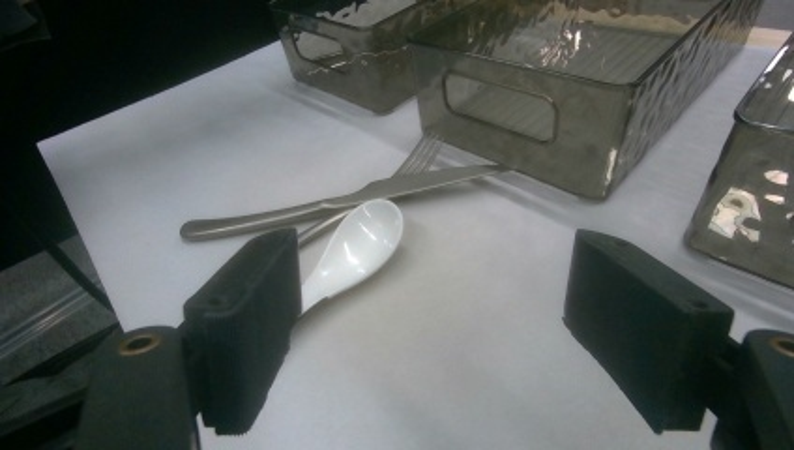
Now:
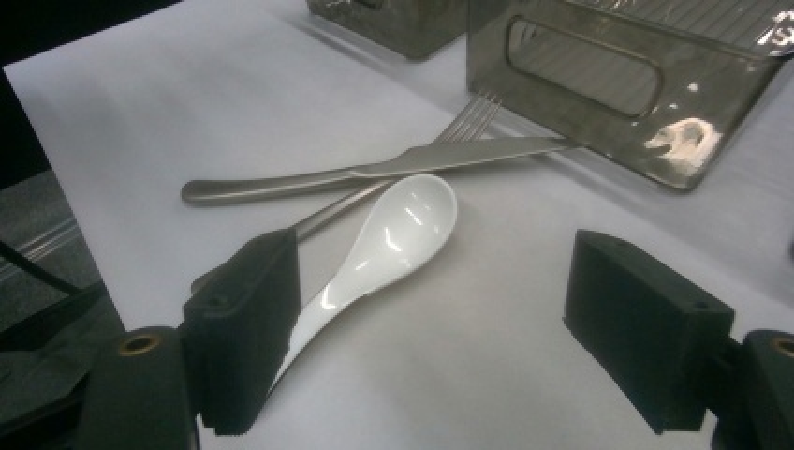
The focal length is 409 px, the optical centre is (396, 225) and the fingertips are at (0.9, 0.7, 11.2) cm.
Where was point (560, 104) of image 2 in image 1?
[493, 138]
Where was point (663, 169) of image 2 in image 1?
[579, 183]
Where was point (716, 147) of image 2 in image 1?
[615, 161]
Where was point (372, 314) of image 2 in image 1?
[335, 313]
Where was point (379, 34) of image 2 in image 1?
[351, 95]
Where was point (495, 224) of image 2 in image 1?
[440, 237]
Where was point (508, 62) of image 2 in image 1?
[448, 107]
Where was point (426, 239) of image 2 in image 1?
[378, 250]
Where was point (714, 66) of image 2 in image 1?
[591, 97]
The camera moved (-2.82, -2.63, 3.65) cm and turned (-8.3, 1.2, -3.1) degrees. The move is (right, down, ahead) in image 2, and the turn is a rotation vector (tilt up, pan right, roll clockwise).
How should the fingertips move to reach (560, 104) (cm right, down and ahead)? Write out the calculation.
Match in image 1: (493, 138)
Lens distortion: small
Without the rotation = (493, 138) rotated by (8.3, -1.2, 3.1) degrees = (494, 80)
Shift in x = 494 − 560 = -66 px
Pixels from centre = 494 − 396 = 98 px
Depth = (focal length × move right − pixels from centre × move ahead) / shift = (409 × (-2.82) − 98 × 3.65) / (-66) = (-1153.38 − 357.7) / (-66) = -1511.08 / (-66) = 22.9 cm
Right of the camera = (x − centre x) × depth / focal length = (560 − 396) × 22.9 / 409 = 9.2 cm
Down from the camera = (y − centre y) × depth / focal length = (104 − 225) × 22.9 / 409 = -6.8 cm
From the fingertips = (right, down, depth) − fingertips = (9.2, -6.8, 22.9) − (0.9, 0.7, 11.2) = (8.3, -7.5, 11.7) cm
Between the fingers? no
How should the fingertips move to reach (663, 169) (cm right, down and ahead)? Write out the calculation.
Match in image 1: (579, 183)
Lens distortion: small
Without the rotation = (579, 183) rotated by (8.3, -1.2, 3.1) degrees = (577, 133)
Shift in x = 577 − 663 = -86 px
Pixels from centre = 577 − 396 = 181 px
Depth = (focal length × move right − pixels from centre × move ahead) / shift = (409 × (-2.82) − 181 × 3.65) / (-86) = (-1153.38 − 660.65) / (-86) = -1814.03 / (-86) = 21.1 cm
Right of the camera ≈ 14.0 cm
Down from the camera ≈ -2.9 cm
From the fingertips = (right, down, depth) − fingertips = (14.0, -2.9, 21.1) − (0.9, 0.7, 11.2) = (13.1, -3.6, 9.9) cm
Between the fingers? no
